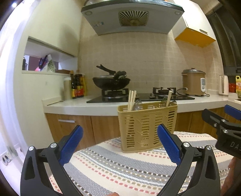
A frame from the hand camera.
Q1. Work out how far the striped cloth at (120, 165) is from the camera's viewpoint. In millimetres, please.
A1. about 209 mm

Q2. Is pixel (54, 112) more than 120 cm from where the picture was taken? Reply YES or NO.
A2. NO

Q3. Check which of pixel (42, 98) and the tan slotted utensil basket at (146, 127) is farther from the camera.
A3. pixel (42, 98)

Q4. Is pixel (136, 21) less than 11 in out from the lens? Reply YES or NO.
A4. NO

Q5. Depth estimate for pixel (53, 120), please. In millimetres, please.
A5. about 515 mm

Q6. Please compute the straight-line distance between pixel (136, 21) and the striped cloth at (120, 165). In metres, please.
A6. about 1.074 m

